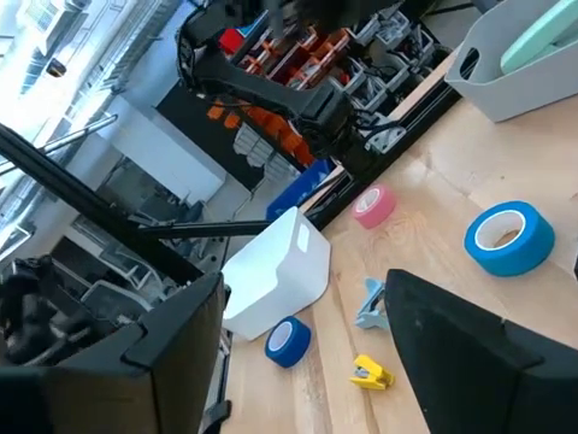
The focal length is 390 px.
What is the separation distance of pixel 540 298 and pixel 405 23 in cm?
209.2

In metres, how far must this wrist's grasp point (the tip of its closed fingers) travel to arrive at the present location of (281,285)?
0.417

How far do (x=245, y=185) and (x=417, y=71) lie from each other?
267.1 centimetres

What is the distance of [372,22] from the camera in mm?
2055

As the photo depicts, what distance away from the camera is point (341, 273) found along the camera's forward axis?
53.6cm

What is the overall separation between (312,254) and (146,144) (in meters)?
4.572

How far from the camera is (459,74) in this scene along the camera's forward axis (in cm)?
49.2

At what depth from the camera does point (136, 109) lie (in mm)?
4546

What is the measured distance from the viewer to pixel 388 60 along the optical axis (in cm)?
219.6

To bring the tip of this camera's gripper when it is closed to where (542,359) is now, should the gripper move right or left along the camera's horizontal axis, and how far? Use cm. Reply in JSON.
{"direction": "right", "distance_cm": 3.5}

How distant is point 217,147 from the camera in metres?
4.414

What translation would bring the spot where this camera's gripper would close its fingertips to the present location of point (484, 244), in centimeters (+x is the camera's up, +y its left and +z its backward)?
(-0.4, -16.7, -24.1)

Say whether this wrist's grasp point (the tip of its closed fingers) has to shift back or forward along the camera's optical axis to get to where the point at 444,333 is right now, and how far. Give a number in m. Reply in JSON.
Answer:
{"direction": "back", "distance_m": 0.031}

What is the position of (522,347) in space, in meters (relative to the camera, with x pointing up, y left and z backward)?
(-0.021, -0.038, -0.065)

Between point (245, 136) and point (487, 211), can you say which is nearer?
point (487, 211)

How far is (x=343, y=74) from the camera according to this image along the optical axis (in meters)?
2.261

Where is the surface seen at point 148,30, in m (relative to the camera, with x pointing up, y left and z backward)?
(2.046, 1.547, -4.193)

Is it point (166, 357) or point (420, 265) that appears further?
point (420, 265)

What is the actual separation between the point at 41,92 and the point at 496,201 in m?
4.575

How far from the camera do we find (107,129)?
4583mm

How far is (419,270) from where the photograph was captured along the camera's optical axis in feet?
1.370

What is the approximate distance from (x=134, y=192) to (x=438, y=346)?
5.114m

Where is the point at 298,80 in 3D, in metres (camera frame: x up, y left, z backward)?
(0.790, -0.048, -2.267)

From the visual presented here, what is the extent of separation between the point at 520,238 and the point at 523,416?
294 mm

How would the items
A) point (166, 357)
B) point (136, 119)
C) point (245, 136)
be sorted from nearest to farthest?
point (166, 357) < point (245, 136) < point (136, 119)

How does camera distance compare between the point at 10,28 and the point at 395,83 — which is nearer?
the point at 395,83

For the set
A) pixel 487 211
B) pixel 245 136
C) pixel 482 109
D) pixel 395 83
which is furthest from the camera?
pixel 245 136
